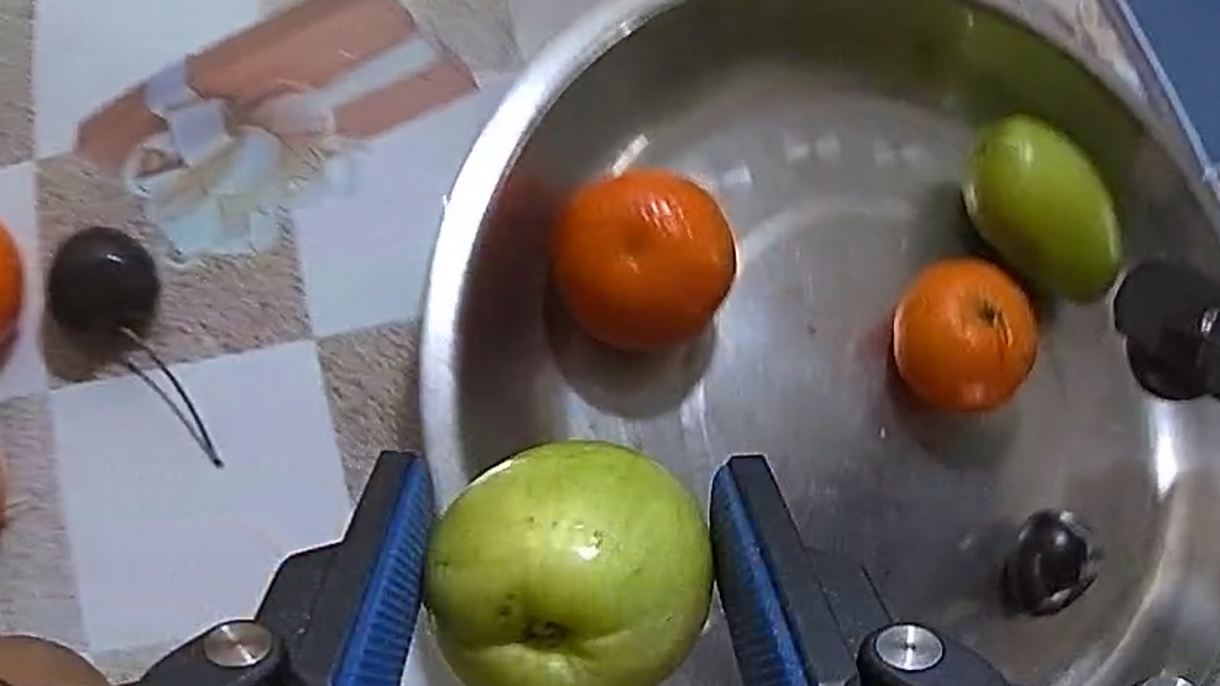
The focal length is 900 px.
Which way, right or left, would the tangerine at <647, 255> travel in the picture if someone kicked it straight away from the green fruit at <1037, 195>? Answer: left
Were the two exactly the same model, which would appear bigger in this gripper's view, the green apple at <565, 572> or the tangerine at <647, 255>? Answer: the green apple
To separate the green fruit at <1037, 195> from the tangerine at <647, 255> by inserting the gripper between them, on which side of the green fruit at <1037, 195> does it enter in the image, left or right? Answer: left
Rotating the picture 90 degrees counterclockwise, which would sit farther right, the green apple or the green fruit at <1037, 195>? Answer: the green apple
